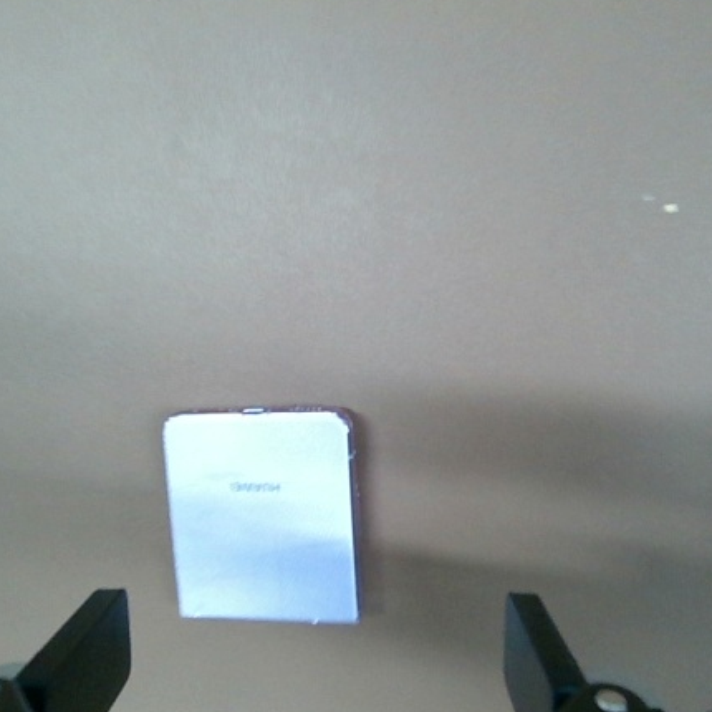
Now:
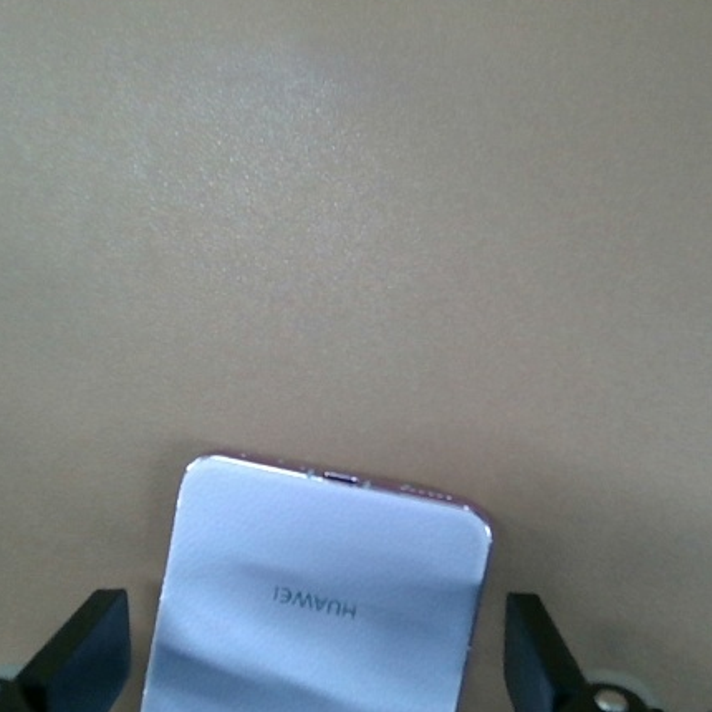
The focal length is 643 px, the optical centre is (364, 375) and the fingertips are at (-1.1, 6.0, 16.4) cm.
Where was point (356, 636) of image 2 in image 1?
[283, 501]
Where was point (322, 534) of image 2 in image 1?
[250, 446]
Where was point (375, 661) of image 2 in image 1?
[298, 513]
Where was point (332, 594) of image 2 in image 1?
[264, 480]
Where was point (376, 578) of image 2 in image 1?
[287, 465]
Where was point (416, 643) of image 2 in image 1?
[319, 498]
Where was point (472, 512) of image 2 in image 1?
[335, 413]
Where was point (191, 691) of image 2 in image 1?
[201, 552]
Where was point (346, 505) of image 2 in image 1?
[260, 426]
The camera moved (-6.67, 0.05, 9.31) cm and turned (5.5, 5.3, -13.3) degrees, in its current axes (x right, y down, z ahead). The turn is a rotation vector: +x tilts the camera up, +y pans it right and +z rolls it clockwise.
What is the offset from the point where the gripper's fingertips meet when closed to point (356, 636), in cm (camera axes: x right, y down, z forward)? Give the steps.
Same point in image 1: (283, 501)
Lens distortion: small
Corrected for the turn = (283, 501) rotated by (-5.5, -5.3, 13.3) degrees = (184, 539)
Shift in x = 184 - 356 = -172 px
Pixels from centre = 184 - 364 = -180 px
Depth = (focal length * move right - pixels from centre * move ahead) / shift = (643 * (-6.67) - (-180) * 9.31) / (-172) = (-4288.81 - (-1675.8)) / (-172) = -2613.01 / (-172) = 15.2 cm
Right of the camera = (x - centre x) * depth / focal length = (356 - 364) * 15.2 / 643 = -0.2 cm
Down from the camera = (y - centre y) * depth / focal length = (636 - 375) * 15.2 / 643 = 6.2 cm
From the fingertips = (right, down, depth) - fingertips = (-0.2, 6.2, 15.2) - (-1.1, 6.0, 16.4) = (0.9, 0.2, -1.2) cm
Between the fingers? yes
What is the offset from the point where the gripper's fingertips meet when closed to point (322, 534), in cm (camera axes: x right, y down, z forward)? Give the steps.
Same point in image 1: (250, 446)
Lens distortion: small
Corrected for the turn = (250, 446) rotated by (-5.5, -5.3, 13.3) degrees = (165, 475)
Shift in x = 165 - 322 = -157 px
Pixels from centre = 165 - 364 = -199 px
Depth = (focal length * move right - pixels from centre * move ahead) / shift = (643 * (-6.67) - (-199) * 9.31) / (-157) = (-4288.81 - (-1852.69)) / (-157) = -2436.12 / (-157) = 15.5 cm
Right of the camera = (x - centre x) * depth / focal length = (322 - 364) * 15.5 / 643 = -1.0 cm
Down from the camera = (y - centre y) * depth / focal length = (534 - 375) * 15.5 / 643 = 3.8 cm
From the fingertips = (right, down, depth) - fingertips = (-1.0, 3.8, 15.5) - (-1.1, 6.0, 16.4) = (0.1, -2.2, -0.9) cm
Between the fingers? no
